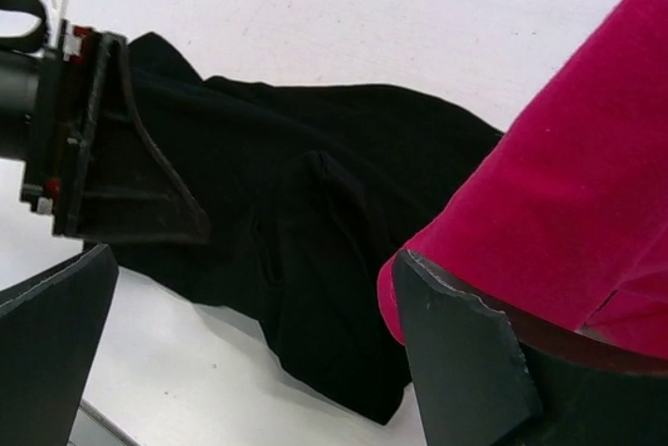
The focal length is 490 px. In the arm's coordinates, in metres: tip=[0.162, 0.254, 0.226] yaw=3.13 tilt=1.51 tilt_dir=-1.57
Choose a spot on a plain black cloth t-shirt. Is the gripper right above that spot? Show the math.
Plain black cloth t-shirt: at (302, 250)
Going straight down, the gripper lands at: (329, 420)
Offset right in the picture ≈ -0.007 m
Offset up in the picture ≈ 0.098 m
Picture right, in the arm's axes = (cos(yaw), sin(yaw)) = (cos(3.13), sin(3.13)) = (-1.000, 0.012)
Picture up, in the arm's axes = (-sin(yaw), cos(yaw)) = (-0.012, -1.000)
Move = offset right × picture right + offset up × picture up = -0.007 × (-1.000, 0.012) + 0.098 × (-0.012, -1.000) = (0.006, -0.098) m
Target = tip + move = (0.162, 0.254) + (0.006, -0.098) = (0.168, 0.156) m
Distance to move = √(0.006² + (-0.098)²) = 0.098 m
Lined up (within 0.02 m)? 0.098 ≥ 0.02, so no
